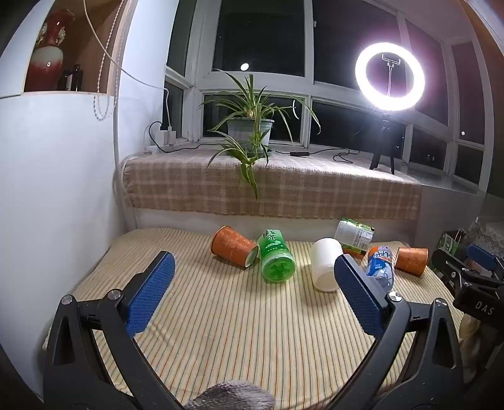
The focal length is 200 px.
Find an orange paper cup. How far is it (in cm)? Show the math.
Location: (230, 245)
Edges: (228, 259), (240, 234)
Span in the image = √((240 - 228)² + (259 - 234)²) = 28 px
Actual span ≈ 5.8 cm
Depth = focal length × actual span / span in the image = 200 × 5.8 / 28 = 41.4 cm
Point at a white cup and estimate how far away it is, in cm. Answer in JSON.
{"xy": [326, 249], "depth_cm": 35.6}
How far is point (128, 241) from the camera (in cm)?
43.6
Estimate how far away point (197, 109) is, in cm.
107.0
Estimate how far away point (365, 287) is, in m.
0.07
